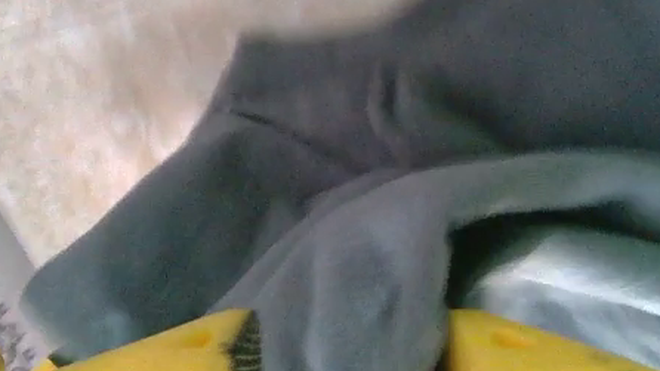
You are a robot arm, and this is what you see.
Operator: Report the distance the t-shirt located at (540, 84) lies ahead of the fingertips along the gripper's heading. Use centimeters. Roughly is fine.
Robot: 10
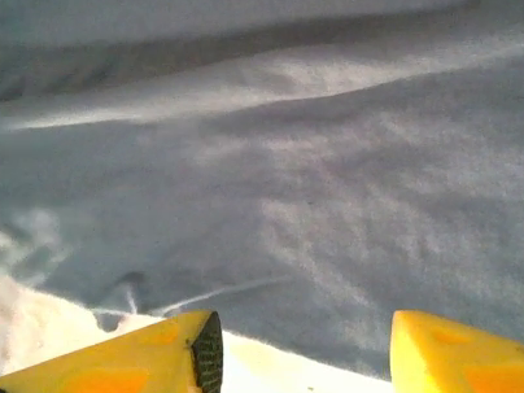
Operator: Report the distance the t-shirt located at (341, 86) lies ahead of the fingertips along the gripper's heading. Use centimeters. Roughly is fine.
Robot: 11
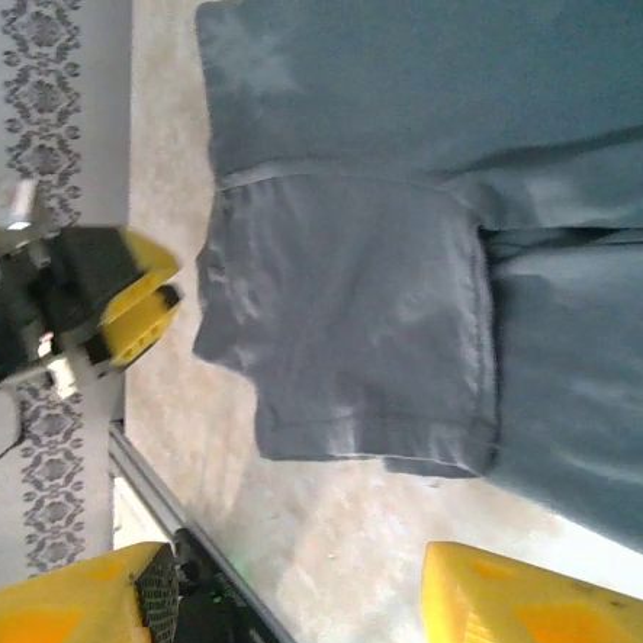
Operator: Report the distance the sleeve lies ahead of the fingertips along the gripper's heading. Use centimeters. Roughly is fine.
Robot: 22
